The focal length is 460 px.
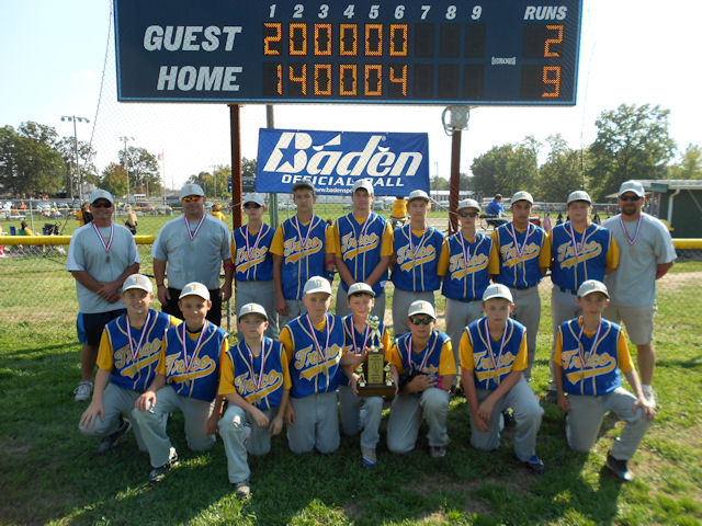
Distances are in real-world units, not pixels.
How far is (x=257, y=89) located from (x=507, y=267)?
4.13 metres

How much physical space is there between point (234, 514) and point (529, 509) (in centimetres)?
193

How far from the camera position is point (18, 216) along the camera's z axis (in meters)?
32.7

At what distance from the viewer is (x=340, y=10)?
614cm

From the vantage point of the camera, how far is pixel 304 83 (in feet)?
20.7

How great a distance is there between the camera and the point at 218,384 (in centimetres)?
371

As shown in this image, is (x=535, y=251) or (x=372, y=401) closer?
(x=372, y=401)

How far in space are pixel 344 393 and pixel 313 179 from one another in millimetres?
3592

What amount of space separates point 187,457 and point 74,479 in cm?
78

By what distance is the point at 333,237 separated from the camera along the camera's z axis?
4.73 meters

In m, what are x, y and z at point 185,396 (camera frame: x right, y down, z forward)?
(-1.32, 1.07, 3.70)

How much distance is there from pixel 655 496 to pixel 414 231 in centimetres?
281

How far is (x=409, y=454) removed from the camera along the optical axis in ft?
12.3

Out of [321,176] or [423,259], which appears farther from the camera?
[321,176]

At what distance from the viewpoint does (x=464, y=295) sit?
4516mm

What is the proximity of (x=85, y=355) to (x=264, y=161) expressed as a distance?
3.42 metres

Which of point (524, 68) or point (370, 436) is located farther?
point (524, 68)

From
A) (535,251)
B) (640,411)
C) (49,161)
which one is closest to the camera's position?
(640,411)

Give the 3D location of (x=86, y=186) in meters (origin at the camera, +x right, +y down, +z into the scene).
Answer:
(-9.49, -2.73, 16.58)

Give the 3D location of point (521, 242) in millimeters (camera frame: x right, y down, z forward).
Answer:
(1679, -200, 4555)

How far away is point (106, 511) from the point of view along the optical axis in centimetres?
303

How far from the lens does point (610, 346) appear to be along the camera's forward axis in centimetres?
366

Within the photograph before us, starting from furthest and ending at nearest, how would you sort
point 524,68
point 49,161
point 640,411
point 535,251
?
point 49,161
point 524,68
point 535,251
point 640,411
